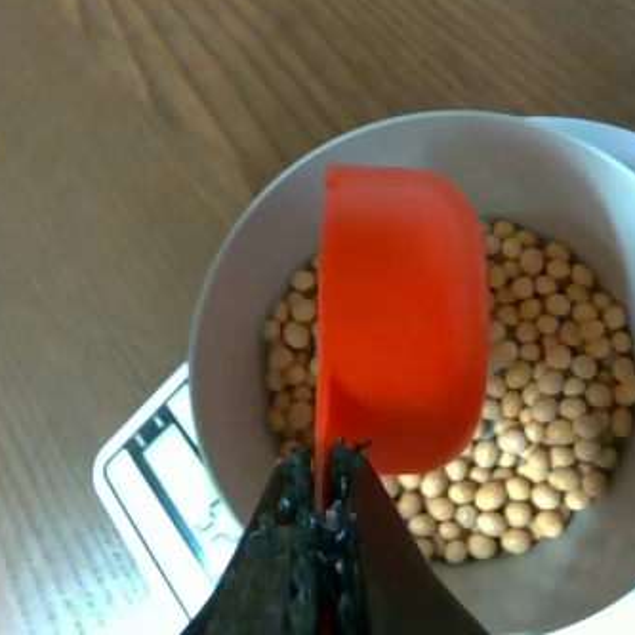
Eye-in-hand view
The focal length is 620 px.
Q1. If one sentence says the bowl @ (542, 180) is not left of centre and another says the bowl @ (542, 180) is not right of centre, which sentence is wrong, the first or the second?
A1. the second

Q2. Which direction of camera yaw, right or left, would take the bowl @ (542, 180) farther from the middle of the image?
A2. left

